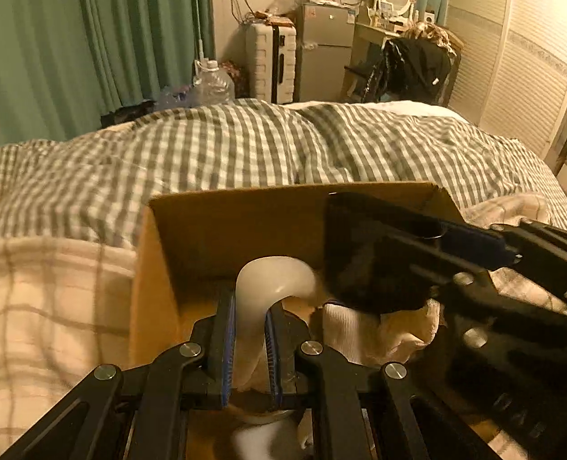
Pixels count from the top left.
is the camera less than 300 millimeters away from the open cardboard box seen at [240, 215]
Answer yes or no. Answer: Yes
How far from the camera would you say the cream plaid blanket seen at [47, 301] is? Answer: 149 millimeters
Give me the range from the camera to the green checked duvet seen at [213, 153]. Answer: 298 millimeters
